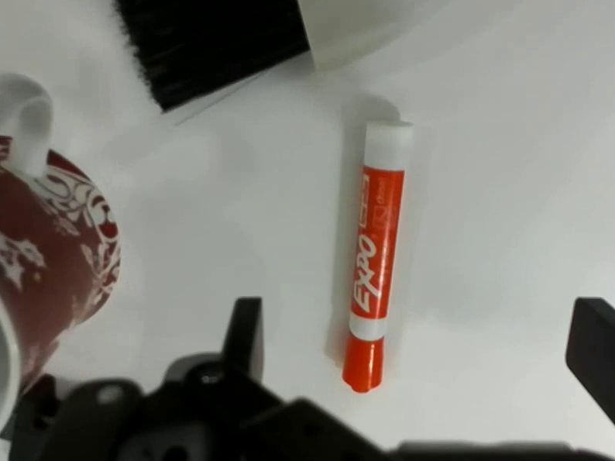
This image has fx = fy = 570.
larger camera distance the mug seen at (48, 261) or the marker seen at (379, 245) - the marker
